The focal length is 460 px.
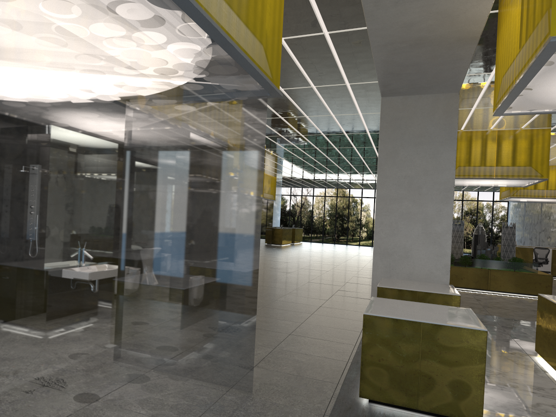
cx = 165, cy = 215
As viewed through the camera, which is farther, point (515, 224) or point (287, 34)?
point (515, 224)

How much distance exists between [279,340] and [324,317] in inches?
113

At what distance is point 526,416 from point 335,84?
887 centimetres

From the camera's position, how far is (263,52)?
532 centimetres

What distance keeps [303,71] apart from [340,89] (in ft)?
5.93

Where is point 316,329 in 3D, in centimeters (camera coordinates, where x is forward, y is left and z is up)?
(973, -316, -239)

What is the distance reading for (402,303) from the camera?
6664mm

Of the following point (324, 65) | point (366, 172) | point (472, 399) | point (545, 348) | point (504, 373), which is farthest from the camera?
point (366, 172)

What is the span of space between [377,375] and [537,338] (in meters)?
4.98

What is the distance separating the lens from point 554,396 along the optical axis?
646cm

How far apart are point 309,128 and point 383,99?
6.97m

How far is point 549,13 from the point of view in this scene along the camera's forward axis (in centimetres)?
456

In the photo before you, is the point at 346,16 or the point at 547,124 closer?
the point at 346,16

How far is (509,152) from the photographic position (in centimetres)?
1648

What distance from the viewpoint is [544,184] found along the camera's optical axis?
2460 cm

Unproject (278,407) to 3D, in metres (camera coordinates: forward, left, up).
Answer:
(5.57, -1.35, -2.31)

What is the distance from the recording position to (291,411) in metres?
5.48

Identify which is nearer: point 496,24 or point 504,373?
point 504,373

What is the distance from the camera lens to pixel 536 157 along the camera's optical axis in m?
16.1

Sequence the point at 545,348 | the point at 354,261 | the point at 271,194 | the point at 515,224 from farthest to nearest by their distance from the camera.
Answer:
the point at 271,194, the point at 354,261, the point at 515,224, the point at 545,348

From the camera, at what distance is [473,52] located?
319 inches

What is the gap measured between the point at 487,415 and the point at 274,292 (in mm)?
8598

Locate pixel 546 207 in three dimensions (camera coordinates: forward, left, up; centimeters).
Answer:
(3041, -2501, 55)
